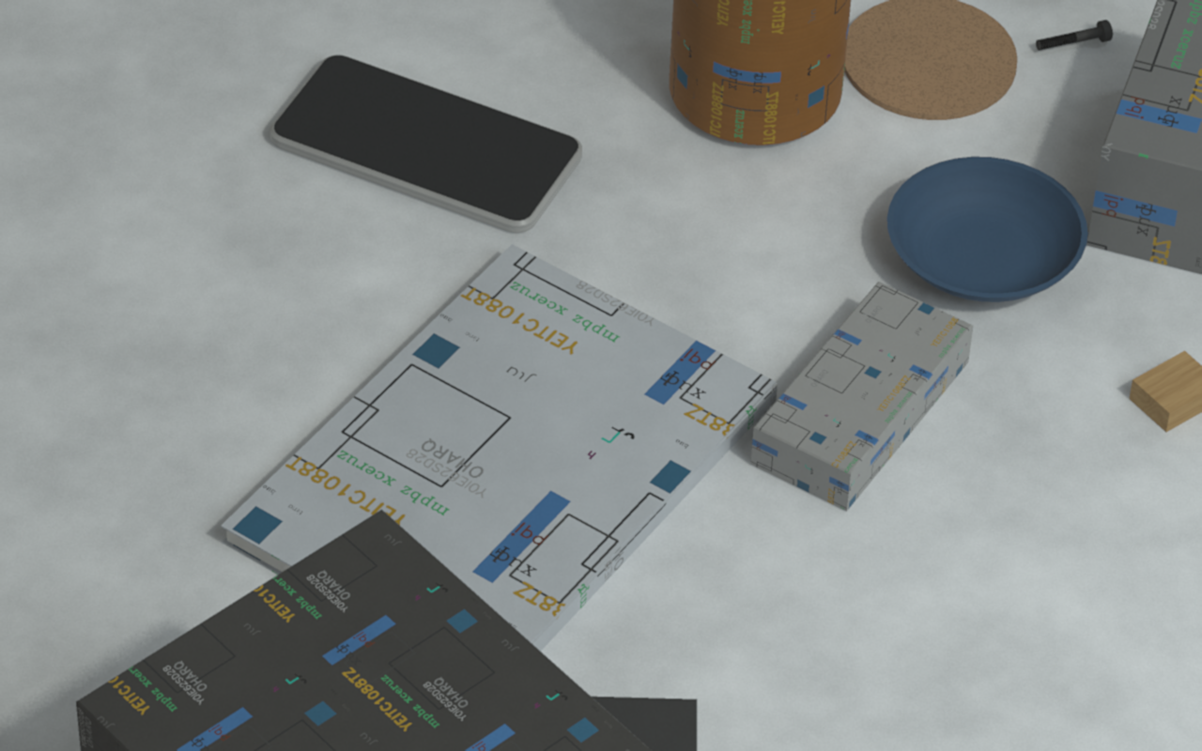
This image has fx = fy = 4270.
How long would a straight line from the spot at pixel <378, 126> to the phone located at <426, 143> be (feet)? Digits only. 0.1
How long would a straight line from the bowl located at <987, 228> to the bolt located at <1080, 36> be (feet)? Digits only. 0.5
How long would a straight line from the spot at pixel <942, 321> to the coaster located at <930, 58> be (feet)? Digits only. 0.7
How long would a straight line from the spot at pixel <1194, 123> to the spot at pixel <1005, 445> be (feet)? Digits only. 0.6
